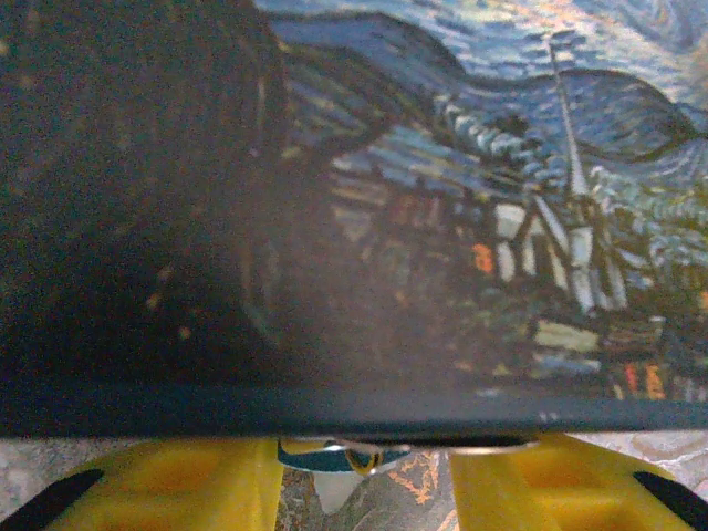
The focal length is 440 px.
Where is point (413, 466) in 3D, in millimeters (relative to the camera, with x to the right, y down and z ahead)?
(14, 51, 110)

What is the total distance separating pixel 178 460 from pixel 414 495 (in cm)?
6.2

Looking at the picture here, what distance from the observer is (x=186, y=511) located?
55 millimetres

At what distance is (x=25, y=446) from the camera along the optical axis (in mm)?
79

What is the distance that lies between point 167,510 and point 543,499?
0.050 meters

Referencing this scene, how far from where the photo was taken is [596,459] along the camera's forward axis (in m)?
0.066

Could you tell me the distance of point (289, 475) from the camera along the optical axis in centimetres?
9.7

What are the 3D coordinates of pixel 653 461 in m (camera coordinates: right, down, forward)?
(0.101, 0.067, 0.148)

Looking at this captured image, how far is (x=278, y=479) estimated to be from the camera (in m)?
0.087

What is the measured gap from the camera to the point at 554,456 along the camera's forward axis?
70 mm

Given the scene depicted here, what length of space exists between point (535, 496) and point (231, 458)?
0.045 m

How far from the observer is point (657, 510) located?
0.054 metres

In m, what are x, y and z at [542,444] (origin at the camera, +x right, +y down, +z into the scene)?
(0.030, 0.029, 0.071)

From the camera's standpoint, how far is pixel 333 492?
0.100 meters

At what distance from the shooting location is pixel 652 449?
0.489ft
